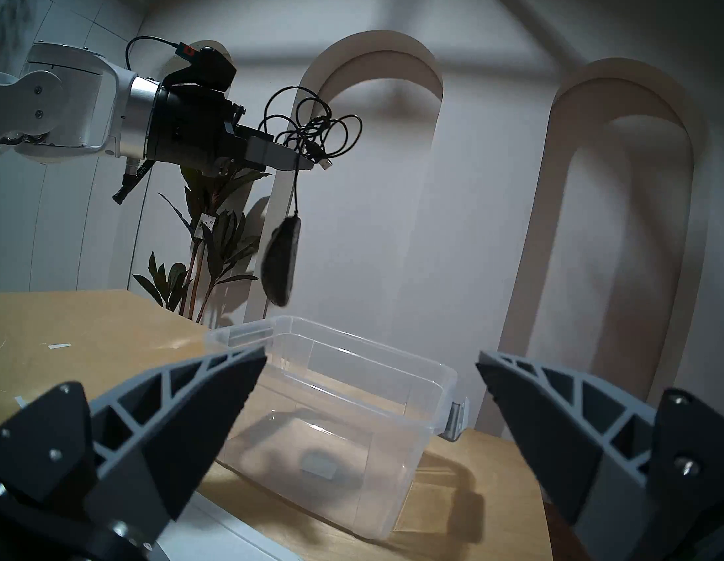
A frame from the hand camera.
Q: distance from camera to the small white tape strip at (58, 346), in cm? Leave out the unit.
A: 51.7
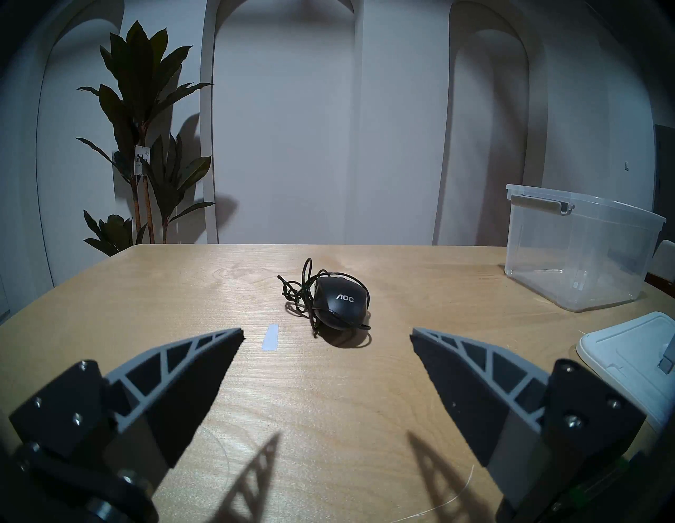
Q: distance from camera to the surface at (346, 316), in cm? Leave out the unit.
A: 23.2
